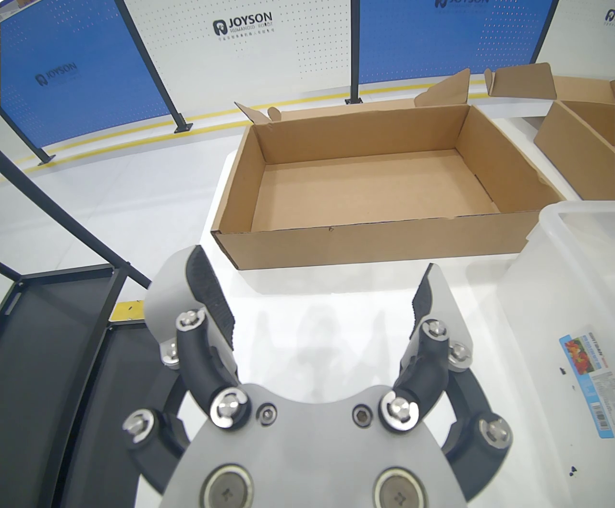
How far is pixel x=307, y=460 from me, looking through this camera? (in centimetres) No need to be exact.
5 cm
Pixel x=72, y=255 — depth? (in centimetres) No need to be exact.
116 cm
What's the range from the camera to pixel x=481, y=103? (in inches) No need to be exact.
68 in
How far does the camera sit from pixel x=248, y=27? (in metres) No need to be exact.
1.45 m
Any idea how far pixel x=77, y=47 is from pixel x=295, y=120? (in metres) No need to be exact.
2.04 m
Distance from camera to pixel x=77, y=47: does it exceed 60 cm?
yes
